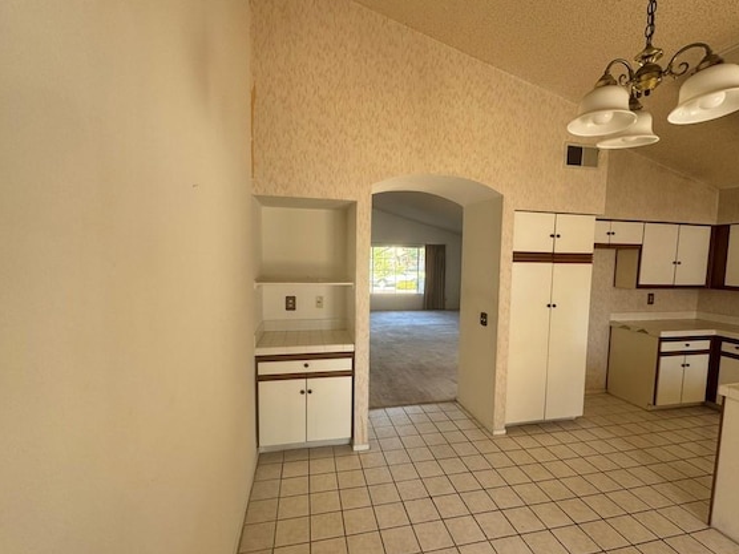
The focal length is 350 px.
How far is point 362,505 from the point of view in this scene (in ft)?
7.09

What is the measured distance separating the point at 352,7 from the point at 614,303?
3.95m

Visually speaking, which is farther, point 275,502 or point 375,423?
point 375,423

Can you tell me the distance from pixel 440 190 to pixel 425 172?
618 mm

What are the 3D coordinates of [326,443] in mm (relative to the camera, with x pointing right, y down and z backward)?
(-353, 1377, -2832)

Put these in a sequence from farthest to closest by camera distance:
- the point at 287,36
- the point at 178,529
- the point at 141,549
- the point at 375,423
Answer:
the point at 375,423, the point at 287,36, the point at 178,529, the point at 141,549

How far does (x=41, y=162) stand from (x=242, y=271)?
1667 millimetres

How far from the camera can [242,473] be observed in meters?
2.03

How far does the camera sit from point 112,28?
713 millimetres

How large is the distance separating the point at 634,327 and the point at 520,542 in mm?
2935

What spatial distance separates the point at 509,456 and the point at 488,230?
1914 millimetres

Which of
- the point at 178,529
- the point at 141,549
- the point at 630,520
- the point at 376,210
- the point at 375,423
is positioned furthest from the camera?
the point at 376,210

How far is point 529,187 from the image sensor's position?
2.94m

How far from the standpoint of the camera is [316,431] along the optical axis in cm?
273

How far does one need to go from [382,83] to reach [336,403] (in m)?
2.47

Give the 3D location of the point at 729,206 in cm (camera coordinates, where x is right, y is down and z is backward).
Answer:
(404, -79, -378)

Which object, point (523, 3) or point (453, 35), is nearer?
point (523, 3)

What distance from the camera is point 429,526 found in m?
1.98

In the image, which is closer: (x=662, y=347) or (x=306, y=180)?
(x=306, y=180)

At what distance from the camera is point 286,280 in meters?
2.92

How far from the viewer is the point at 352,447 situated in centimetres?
280

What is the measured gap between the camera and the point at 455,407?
360cm

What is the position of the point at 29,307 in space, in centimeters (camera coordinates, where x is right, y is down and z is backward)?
(-47, 4, -49)
